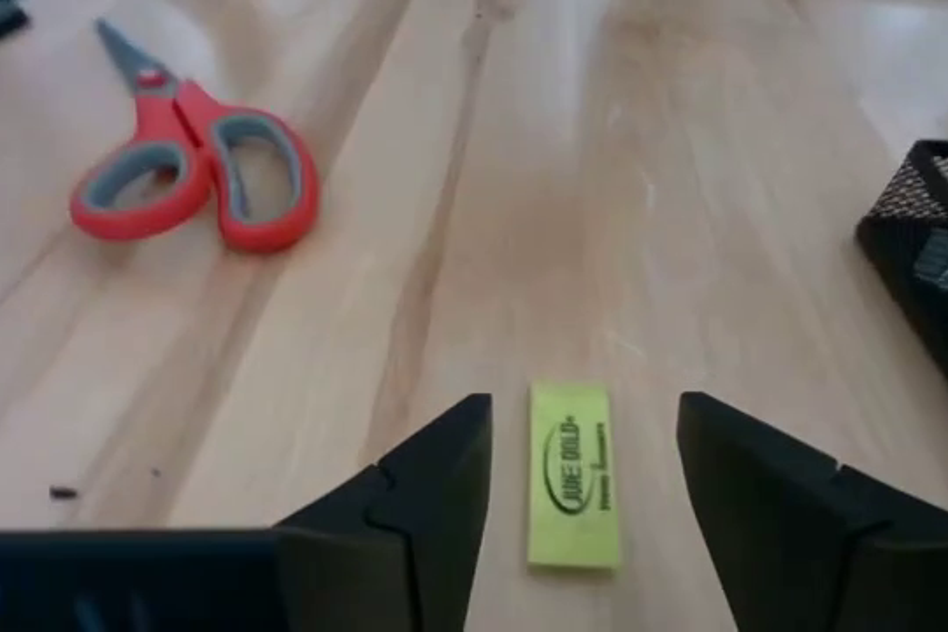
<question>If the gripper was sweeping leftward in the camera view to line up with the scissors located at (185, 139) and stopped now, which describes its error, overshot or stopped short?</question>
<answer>stopped short</answer>
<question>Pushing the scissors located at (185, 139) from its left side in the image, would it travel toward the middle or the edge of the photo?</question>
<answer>the middle</answer>
